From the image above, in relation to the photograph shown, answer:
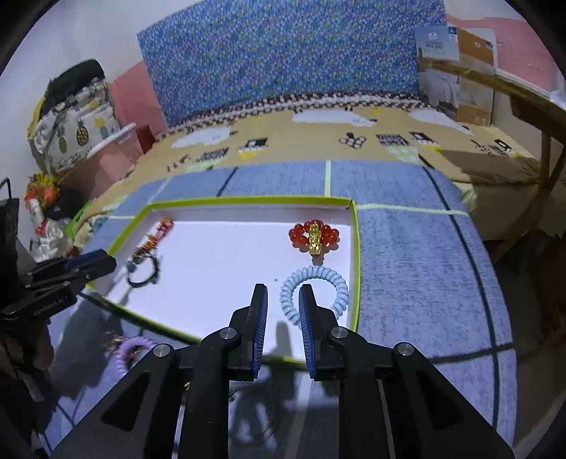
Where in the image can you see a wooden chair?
[545, 117]

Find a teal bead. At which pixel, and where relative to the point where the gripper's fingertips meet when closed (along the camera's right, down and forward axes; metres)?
[131, 266], offset (-0.185, 0.000, 0.089)

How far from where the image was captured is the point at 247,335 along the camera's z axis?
0.079 m

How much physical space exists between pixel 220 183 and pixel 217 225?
11.0 centimetres

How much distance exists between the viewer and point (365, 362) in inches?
2.38

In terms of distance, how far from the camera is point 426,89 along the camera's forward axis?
814 mm

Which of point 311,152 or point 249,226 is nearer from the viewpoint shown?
point 249,226

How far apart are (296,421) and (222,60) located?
1.474m

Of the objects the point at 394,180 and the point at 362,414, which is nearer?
the point at 362,414

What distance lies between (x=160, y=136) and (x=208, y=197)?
1.201 metres

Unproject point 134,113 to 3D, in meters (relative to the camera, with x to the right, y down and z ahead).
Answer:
(-1.061, -0.891, 1.114)

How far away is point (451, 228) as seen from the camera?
18.8 centimetres

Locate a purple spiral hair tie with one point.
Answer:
(130, 345)

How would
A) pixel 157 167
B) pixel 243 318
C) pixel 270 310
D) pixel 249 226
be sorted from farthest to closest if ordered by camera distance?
1. pixel 157 167
2. pixel 249 226
3. pixel 270 310
4. pixel 243 318

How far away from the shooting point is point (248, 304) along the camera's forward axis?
17.3cm

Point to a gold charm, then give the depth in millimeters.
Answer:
(313, 237), 179 millimeters

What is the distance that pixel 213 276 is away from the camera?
199 millimetres

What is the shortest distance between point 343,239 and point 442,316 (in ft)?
0.390

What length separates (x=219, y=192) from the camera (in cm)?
31.3

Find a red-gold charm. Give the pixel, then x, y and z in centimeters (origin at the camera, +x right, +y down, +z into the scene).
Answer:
(157, 235), at (-16.5, -0.2, 25.7)

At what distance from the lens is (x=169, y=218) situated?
0.278 m

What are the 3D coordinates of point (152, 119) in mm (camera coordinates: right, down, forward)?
(-909, -830, 1171)

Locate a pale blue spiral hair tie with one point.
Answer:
[313,286]
